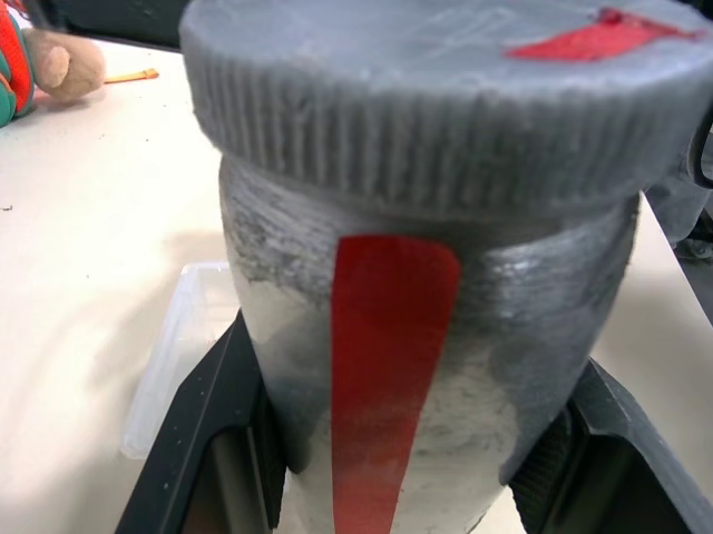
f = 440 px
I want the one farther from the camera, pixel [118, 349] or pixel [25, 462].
Pixel [118, 349].

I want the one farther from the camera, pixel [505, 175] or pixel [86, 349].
Pixel [86, 349].

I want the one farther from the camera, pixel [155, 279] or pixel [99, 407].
Pixel [155, 279].

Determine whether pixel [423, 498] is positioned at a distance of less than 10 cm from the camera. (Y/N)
Y.

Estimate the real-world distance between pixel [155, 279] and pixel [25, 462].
11.1 cm.

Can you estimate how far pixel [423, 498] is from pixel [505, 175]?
4.9 cm.

